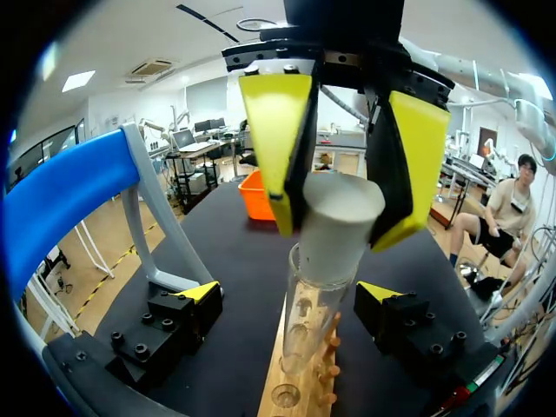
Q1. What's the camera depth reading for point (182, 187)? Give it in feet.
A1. Judging by eye, point (182, 187) is 7.1 ft from the camera.

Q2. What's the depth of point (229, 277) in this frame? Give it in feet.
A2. The distance from the camera to point (229, 277) is 1.0 ft.

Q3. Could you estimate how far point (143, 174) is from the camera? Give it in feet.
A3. The estimated depth of point (143, 174) from the camera is 0.5 ft.

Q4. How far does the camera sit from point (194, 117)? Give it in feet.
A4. The range from the camera to point (194, 117) is 16.1 ft.

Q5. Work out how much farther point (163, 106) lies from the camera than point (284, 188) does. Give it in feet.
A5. Point (163, 106) sits deeper in the scene than point (284, 188), by 12.4 ft.

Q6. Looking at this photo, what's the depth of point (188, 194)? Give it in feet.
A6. Point (188, 194) is at a depth of 6.7 ft.

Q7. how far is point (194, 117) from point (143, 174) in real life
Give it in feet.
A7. From point (143, 174) to point (194, 117) it is 21.2 ft.

